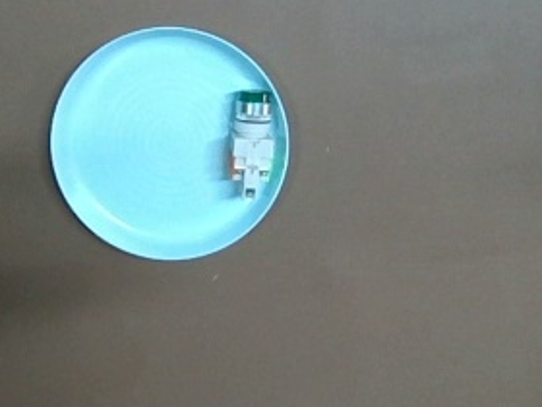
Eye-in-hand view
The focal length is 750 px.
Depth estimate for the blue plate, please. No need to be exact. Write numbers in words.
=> Fifty-nine centimetres.
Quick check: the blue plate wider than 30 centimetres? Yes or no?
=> No.
